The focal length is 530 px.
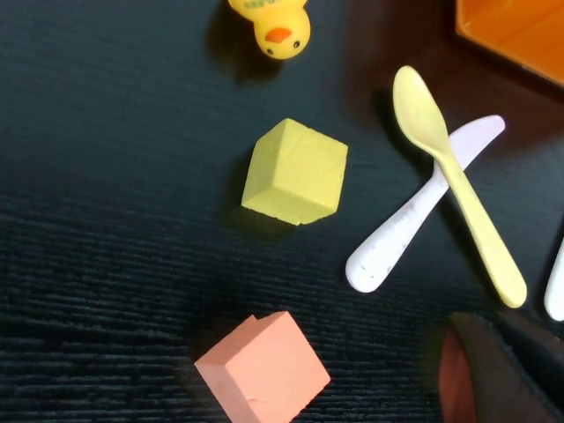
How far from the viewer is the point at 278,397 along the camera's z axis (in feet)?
0.720

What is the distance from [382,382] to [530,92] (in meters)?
0.272

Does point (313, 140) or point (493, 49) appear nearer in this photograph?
point (313, 140)

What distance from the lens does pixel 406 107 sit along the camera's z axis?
342mm

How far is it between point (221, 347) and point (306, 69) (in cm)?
17.5

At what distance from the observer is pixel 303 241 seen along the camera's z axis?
0.290 m

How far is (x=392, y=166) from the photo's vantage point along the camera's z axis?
335 millimetres

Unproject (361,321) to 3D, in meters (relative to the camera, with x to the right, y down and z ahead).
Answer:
(0.046, 0.056, 0.296)

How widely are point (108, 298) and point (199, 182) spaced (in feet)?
0.237

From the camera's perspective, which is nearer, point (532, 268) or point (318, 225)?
point (318, 225)

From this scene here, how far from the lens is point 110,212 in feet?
0.805

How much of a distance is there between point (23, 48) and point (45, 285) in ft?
0.359

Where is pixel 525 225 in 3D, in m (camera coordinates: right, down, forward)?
(0.175, 0.004, 0.381)

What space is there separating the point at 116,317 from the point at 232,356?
5.7 centimetres

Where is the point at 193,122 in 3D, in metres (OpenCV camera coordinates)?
(-0.044, -0.050, 0.277)

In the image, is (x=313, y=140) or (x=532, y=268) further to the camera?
(x=532, y=268)

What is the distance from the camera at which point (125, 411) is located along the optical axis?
22.8 centimetres

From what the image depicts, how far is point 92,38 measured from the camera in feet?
0.861

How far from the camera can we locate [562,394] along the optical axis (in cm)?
8.6

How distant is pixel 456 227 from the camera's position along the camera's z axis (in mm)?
348

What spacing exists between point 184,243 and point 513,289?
8.50 inches
